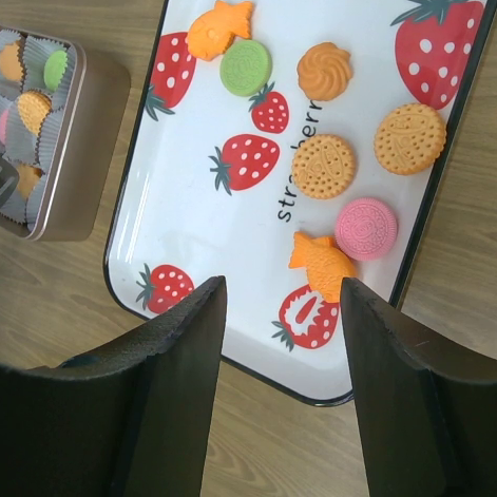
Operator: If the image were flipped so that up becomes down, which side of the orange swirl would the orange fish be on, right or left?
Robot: Left
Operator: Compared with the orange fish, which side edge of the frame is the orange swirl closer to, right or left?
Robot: Right
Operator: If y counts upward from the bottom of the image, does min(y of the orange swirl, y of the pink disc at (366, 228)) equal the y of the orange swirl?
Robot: No
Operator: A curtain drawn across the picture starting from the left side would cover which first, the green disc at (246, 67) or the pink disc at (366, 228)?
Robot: The green disc
